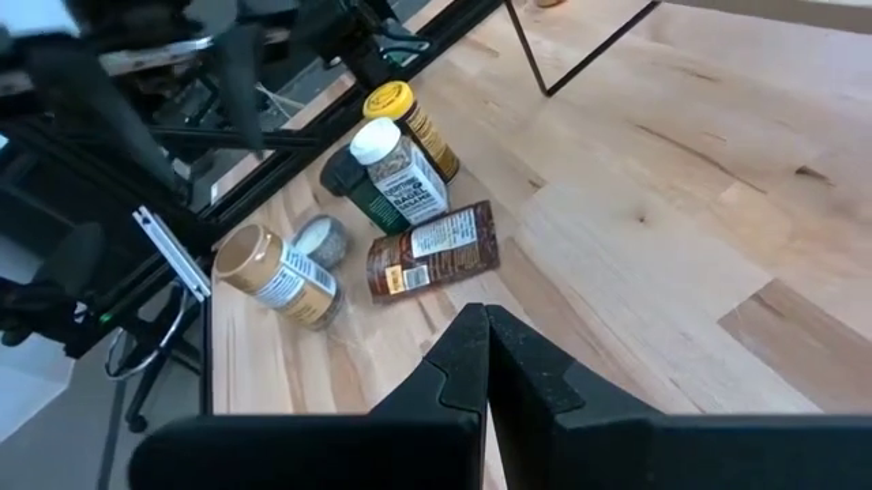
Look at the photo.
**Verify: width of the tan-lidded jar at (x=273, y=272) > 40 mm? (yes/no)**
Yes

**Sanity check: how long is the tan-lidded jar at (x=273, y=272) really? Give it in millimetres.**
Roughly 124 mm

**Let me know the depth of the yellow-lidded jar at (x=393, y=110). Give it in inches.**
Roughly 15.4 in

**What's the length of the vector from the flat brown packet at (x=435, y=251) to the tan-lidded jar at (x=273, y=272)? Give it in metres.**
Roughly 0.142 m

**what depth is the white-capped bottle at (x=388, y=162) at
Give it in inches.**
Roughly 14.8 in

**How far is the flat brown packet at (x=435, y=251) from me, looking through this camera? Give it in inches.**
Roughly 15.8 in

